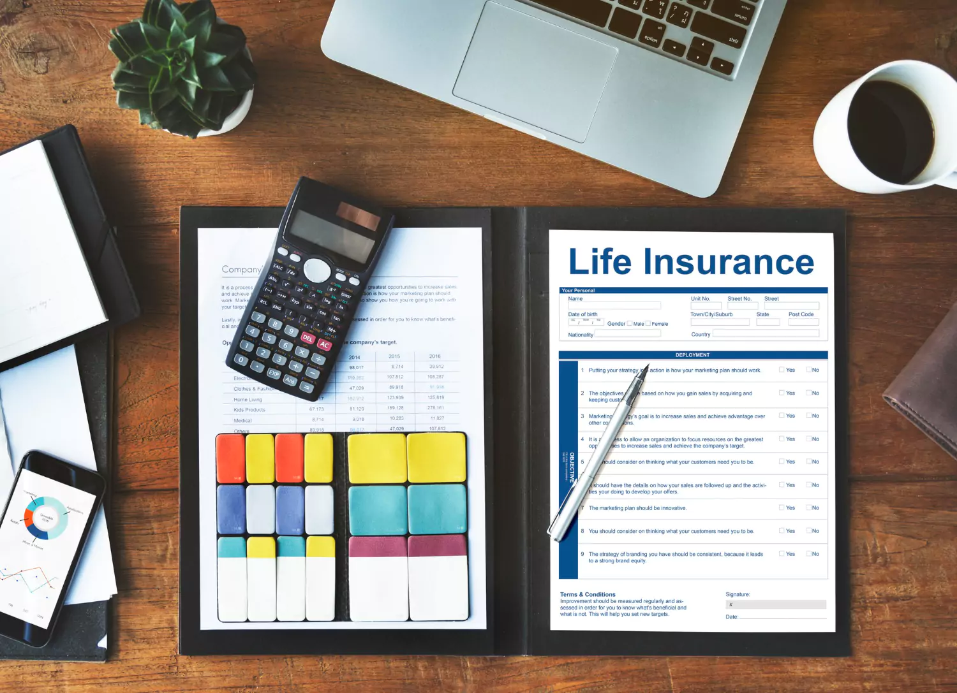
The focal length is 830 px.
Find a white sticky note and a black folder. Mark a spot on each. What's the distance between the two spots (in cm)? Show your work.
White sticky note: pixel (260, 577), depth ≈ 60.8 cm
Black folder: pixel (509, 446), depth ≈ 61.9 cm
Difference in the image plane ≈ 20.6 cm
Depth difference = 61.9 − 60.8 = 1.1 cm
Distance = √(difference in the image plane² + depth difference²) = √(20.6² + 1.1²) = 20.6 cm
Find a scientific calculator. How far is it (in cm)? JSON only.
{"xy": [308, 290], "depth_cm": 60.2}
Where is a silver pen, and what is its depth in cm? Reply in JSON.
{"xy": [596, 461], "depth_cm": 61.0}
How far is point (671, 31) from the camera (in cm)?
58.5
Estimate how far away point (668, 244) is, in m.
0.614
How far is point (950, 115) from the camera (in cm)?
57.2
